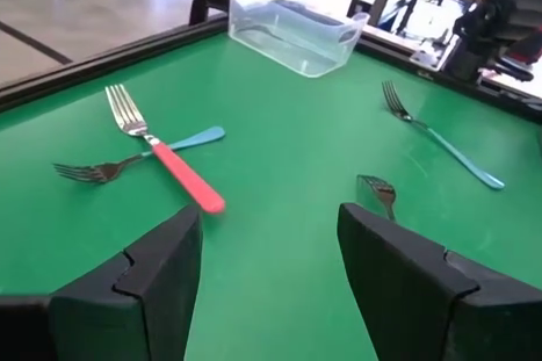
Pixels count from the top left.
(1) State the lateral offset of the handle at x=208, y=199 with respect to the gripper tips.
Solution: About 3.4 cm to the left, I think.
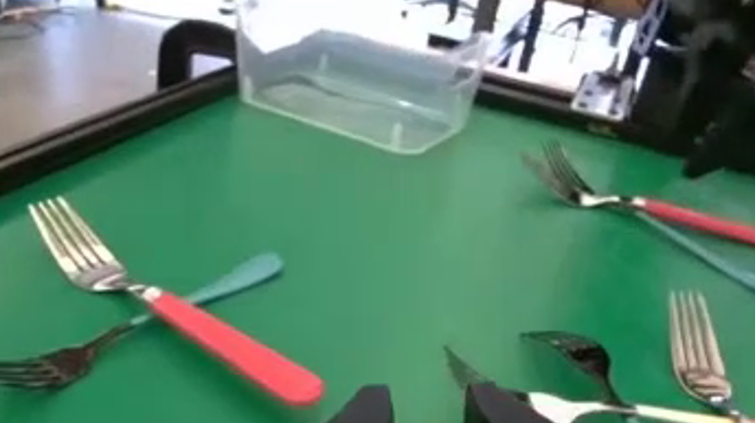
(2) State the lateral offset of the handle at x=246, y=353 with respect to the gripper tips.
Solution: About 6.0 cm to the left, I think.
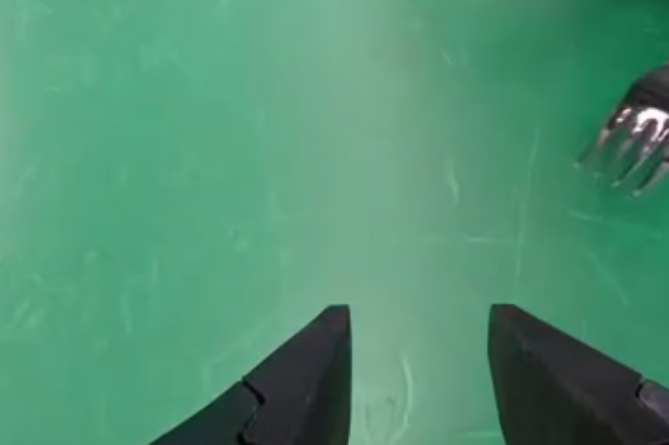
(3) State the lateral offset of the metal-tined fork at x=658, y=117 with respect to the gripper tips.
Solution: About 8.6 cm to the right, I think.
